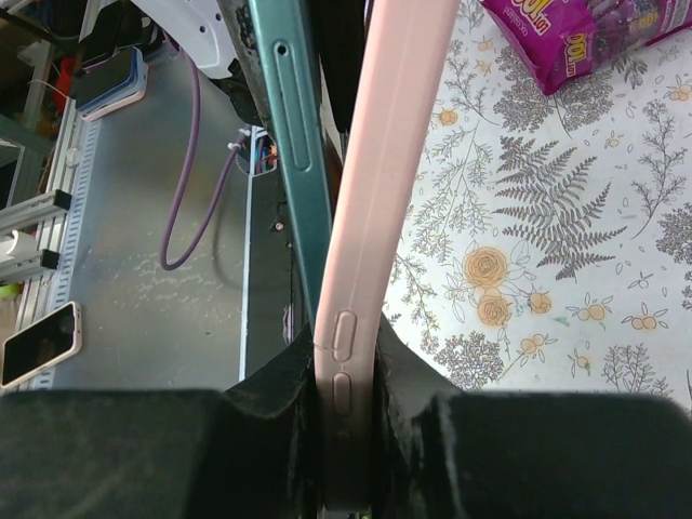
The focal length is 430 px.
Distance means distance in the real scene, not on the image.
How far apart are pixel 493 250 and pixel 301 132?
1.175 ft

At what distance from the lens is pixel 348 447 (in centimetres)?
9.1

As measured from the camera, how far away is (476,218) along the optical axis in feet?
1.35

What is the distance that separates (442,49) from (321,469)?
0.09 meters

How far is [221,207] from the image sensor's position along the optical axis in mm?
561

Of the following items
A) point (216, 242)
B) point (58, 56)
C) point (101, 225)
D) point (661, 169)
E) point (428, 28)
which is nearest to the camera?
point (428, 28)

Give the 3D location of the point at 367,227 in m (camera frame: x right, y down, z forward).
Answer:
(0.003, -0.006, 0.071)

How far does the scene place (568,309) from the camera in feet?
1.17

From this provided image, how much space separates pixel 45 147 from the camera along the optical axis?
6.691ft

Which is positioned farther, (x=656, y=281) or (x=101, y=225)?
(x=101, y=225)

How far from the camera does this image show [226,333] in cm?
49.5

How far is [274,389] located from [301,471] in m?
0.01

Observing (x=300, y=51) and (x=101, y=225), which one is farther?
(x=101, y=225)

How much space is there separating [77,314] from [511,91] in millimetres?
642

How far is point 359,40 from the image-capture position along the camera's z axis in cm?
7.7

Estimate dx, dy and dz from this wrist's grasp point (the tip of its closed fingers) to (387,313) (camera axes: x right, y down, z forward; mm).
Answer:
(39, 29, 274)

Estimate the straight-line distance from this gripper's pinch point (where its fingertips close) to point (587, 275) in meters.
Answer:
0.29

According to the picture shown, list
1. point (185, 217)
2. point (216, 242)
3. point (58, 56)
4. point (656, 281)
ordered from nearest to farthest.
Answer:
point (656, 281) → point (216, 242) → point (185, 217) → point (58, 56)

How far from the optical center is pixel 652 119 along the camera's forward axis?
0.37 metres

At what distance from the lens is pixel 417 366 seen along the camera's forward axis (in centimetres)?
9.1

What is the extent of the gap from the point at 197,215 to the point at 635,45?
0.52 m

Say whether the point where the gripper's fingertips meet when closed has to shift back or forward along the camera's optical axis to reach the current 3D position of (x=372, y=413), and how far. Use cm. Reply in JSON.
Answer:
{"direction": "back", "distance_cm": 5.9}

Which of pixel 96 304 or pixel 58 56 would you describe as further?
pixel 58 56

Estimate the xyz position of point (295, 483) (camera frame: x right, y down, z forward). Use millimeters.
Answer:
(-9, 35, 67)

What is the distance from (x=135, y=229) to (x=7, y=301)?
308 mm

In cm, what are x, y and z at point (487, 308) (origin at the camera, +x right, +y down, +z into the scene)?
(12.4, 4.1, 38.4)

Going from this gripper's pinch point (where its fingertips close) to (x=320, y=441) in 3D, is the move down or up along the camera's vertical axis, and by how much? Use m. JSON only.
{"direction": "down", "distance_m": 0.019}
